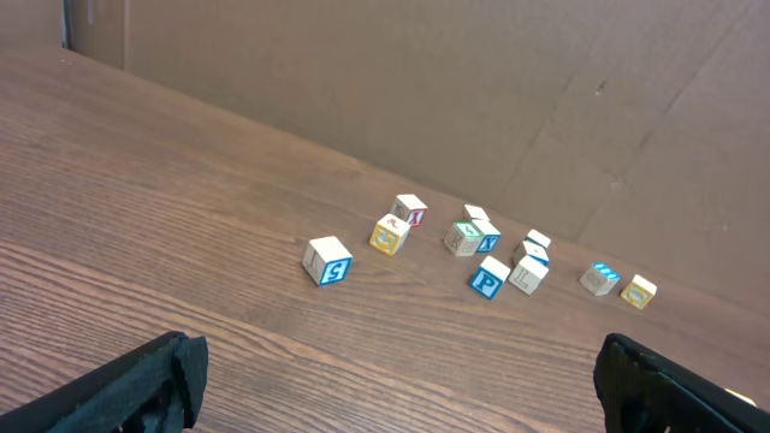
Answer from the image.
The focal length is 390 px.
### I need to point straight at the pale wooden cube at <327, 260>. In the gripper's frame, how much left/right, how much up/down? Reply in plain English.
You'd move 0.050 m to the left and 0.111 m down.

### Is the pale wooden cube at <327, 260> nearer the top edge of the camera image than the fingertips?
Yes.

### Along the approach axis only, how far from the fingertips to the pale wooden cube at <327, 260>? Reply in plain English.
Close to 0.219 m.

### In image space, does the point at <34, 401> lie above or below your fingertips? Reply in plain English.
In the photo, the point at <34, 401> is below the fingertips.

